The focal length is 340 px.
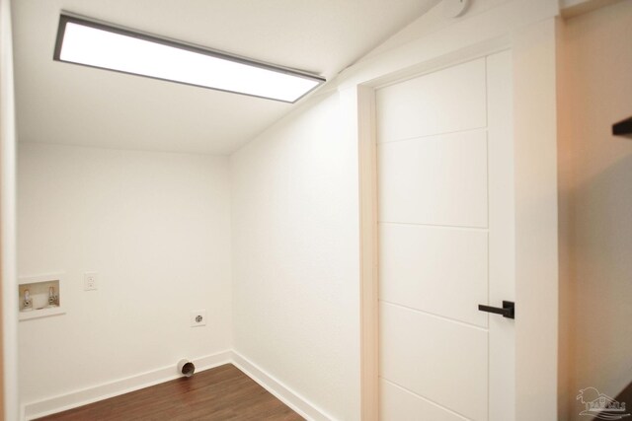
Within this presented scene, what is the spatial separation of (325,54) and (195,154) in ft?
5.94

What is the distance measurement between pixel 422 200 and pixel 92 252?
257cm

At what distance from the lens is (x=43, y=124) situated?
7.39ft

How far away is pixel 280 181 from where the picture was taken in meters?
2.69

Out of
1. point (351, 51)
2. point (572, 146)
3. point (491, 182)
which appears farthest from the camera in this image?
point (351, 51)

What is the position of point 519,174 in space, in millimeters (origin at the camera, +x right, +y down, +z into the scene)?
(791, -142, 1318)

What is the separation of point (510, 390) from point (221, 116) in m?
2.34

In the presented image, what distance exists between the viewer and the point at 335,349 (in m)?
2.21

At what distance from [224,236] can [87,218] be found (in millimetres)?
1153

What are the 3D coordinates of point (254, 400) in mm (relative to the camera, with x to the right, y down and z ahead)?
(-481, 1484, 2646)

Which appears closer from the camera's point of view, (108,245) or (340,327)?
(340,327)

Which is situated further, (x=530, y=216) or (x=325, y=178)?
(x=325, y=178)

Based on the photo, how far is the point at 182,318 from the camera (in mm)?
3115

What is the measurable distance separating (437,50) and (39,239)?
2.95 metres

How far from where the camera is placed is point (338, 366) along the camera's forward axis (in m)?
2.18

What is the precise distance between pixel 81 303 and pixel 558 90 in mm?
3294

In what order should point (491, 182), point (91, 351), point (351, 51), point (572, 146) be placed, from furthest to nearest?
1. point (91, 351)
2. point (351, 51)
3. point (491, 182)
4. point (572, 146)

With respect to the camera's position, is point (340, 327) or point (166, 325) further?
point (166, 325)

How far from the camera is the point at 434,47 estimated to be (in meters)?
1.58

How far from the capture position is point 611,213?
3.85 feet

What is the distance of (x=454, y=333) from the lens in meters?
1.63

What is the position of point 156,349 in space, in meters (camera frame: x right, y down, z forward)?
(-1.40, 1.22, 2.98)

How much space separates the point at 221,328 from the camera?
3342mm
